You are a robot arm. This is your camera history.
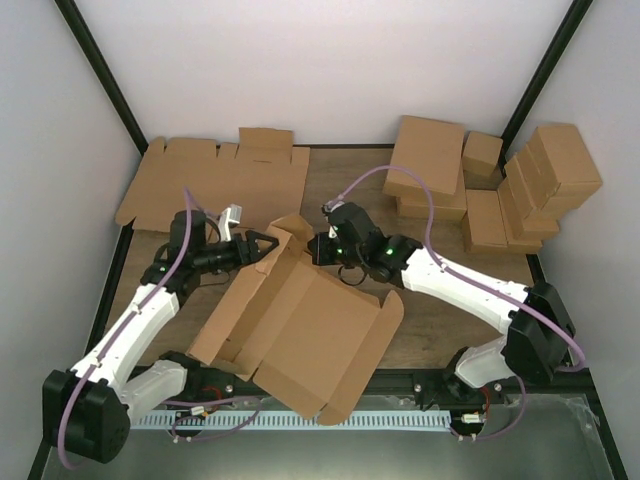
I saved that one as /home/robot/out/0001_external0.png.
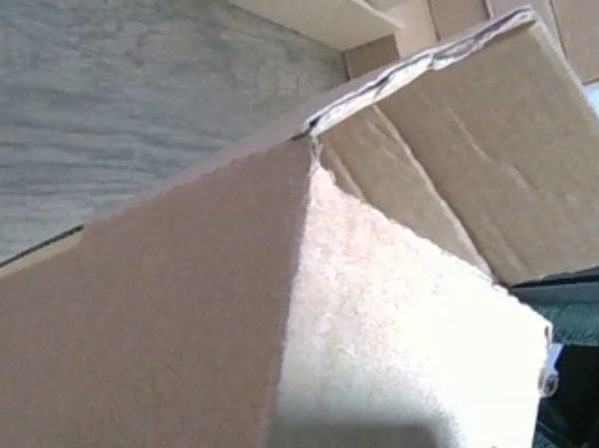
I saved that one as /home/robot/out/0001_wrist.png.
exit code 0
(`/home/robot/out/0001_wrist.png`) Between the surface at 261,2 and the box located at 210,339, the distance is 0.455m.
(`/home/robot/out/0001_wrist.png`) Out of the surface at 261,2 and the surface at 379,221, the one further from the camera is the surface at 261,2.
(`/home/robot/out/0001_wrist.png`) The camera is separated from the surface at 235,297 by 0.091m.
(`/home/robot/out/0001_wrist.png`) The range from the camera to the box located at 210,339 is 0.091m.
